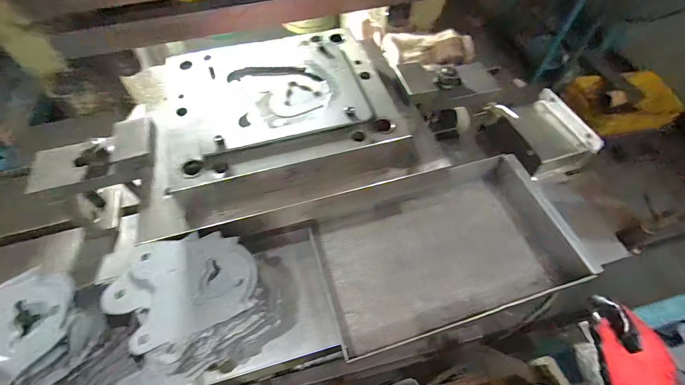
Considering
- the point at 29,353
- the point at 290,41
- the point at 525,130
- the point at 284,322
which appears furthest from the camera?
the point at 525,130

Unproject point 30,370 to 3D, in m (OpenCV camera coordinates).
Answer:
(-0.323, 0.184, 0.346)

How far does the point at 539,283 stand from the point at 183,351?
52.6 cm

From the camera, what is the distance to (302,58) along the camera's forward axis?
1.786 ft

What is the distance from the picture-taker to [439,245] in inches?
23.52

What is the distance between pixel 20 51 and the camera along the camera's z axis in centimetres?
66.3

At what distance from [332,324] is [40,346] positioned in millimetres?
352

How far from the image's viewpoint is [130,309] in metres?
0.384

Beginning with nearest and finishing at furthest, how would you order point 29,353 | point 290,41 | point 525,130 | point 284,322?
1. point 29,353
2. point 284,322
3. point 290,41
4. point 525,130

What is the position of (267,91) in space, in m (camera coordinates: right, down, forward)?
(-0.115, -0.154, 0.510)

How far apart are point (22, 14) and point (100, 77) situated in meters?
0.163

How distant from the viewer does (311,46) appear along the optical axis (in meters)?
0.564

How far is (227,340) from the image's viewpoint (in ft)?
1.280

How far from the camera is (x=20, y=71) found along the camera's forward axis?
0.670 meters

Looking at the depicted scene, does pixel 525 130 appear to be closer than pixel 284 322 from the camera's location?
No

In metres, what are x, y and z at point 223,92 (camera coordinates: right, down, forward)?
(-0.180, -0.152, 0.507)

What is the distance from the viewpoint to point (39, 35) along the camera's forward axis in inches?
26.88

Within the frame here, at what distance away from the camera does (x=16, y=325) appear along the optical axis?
374 mm

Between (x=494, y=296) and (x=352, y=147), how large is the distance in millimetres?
335

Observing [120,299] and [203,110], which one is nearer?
[120,299]

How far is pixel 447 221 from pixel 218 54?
493 millimetres

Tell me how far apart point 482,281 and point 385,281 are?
0.163m

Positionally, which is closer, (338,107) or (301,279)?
(338,107)
